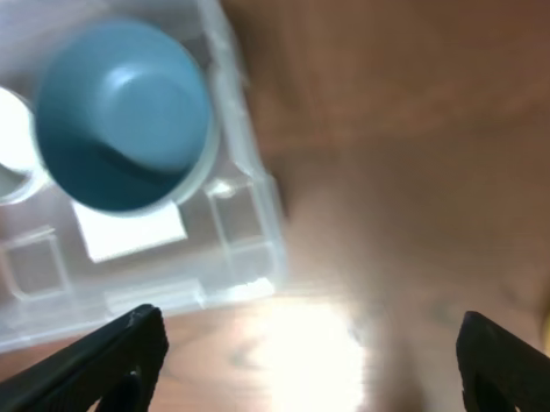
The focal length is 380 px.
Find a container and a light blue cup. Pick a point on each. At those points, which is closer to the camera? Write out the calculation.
Container: pixel (26, 293), depth ≈ 46.6 cm
Light blue cup: pixel (127, 137), depth ≈ 39.8 cm
Depths: 39.8 < 46.6
Closer: light blue cup
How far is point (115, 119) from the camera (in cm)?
39.5
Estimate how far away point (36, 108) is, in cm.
33.3
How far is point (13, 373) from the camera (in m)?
0.48
